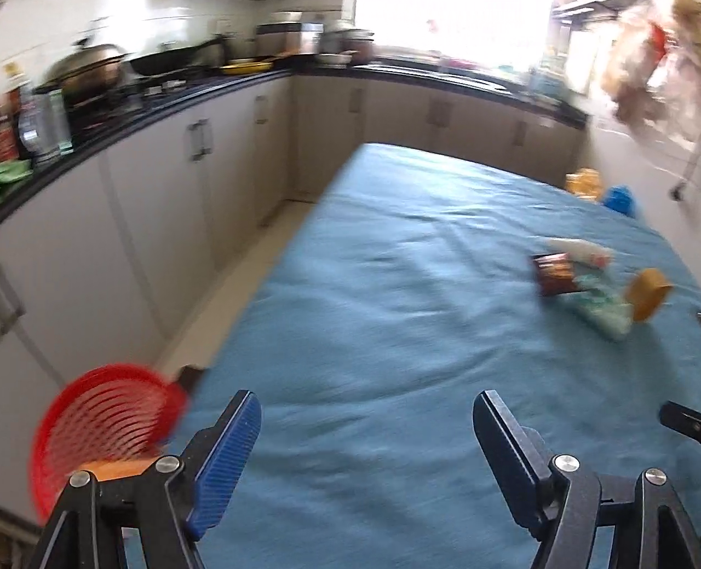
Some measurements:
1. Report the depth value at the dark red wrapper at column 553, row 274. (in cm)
30.4
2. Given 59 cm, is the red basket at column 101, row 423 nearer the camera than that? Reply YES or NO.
YES
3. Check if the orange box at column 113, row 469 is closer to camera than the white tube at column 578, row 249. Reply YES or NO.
YES
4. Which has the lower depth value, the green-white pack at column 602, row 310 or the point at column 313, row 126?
green-white pack at column 602, row 310
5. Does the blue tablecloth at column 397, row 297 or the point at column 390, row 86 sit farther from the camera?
point at column 390, row 86
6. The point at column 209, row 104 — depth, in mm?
927
